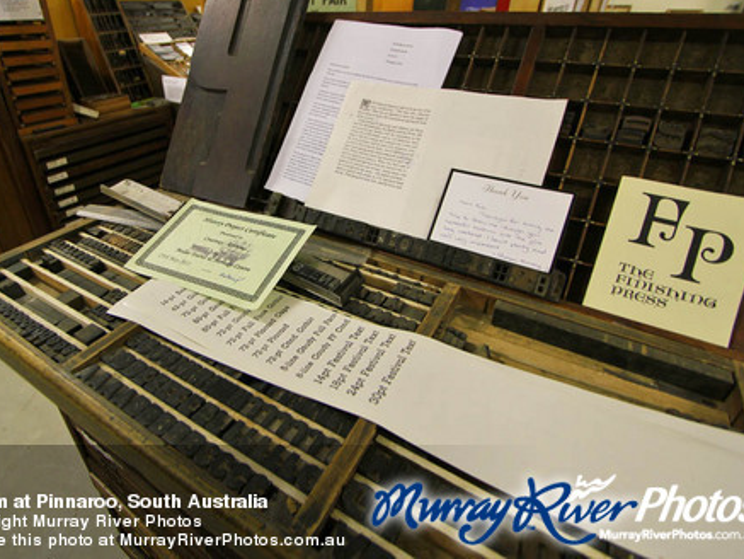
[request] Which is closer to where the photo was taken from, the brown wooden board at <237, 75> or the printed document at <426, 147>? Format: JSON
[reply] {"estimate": "printed document"}
